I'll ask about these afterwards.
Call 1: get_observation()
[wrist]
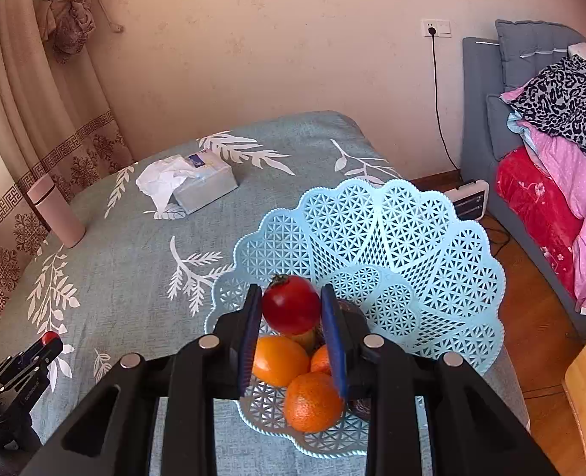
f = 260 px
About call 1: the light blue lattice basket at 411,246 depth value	21.5 cm
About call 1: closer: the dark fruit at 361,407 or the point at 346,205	the dark fruit at 361,407
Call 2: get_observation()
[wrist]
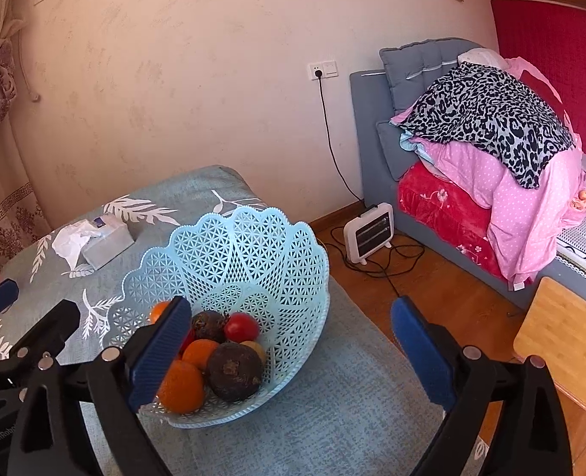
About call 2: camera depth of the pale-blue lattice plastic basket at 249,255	27.5 cm
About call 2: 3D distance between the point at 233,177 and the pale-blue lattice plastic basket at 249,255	32.8 cm
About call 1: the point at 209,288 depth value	27.3 cm
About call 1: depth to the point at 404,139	120.5 cm
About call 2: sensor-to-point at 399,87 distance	116.3 cm
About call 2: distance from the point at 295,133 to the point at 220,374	128.6 cm
